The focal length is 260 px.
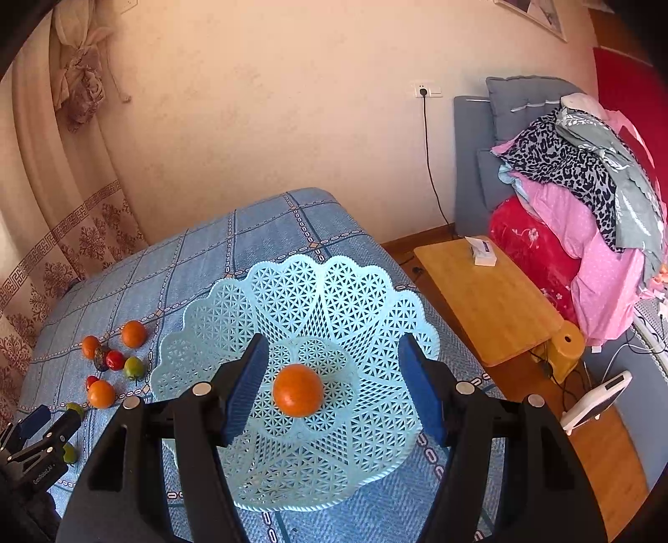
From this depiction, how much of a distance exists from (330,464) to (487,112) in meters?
1.544

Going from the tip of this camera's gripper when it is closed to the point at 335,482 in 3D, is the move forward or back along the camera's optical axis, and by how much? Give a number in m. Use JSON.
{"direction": "back", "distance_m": 0.020}

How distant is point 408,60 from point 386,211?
2.734 ft

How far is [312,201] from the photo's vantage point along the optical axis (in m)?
0.462

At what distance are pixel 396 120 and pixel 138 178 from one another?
4.137 ft

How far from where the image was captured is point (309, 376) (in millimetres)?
175

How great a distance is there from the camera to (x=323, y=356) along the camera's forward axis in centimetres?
21.8

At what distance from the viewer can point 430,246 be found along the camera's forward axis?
3.399ft

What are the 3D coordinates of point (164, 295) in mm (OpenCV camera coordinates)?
(-261, 34, 340)

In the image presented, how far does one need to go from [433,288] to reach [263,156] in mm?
938

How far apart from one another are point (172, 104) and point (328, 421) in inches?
47.80

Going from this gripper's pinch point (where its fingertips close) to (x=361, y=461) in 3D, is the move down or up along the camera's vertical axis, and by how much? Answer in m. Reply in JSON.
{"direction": "down", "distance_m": 0.075}

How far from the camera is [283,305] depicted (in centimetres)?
25.2

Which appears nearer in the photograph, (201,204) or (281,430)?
(281,430)

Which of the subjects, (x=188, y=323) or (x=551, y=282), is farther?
(x=551, y=282)

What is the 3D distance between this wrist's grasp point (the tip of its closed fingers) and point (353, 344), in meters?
0.098

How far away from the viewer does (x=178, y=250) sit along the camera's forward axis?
0.455 m

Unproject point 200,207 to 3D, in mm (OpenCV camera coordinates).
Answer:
(-615, -309, 1065)

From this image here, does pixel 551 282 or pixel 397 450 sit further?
pixel 551 282

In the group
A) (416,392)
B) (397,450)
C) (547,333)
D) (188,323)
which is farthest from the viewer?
(547,333)

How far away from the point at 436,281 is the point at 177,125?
1.234 metres

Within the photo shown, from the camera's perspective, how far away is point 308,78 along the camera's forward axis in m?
0.863

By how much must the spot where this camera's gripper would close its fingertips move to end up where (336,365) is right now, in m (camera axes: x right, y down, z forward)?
(0.003, 0.042, 0.081)

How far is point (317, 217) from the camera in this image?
0.413 metres

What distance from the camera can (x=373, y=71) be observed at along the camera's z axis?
89.4 centimetres

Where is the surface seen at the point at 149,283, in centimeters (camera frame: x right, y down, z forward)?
(-32.7, 1.7, 37.8)

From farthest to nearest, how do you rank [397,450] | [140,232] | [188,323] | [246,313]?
[140,232], [246,313], [188,323], [397,450]
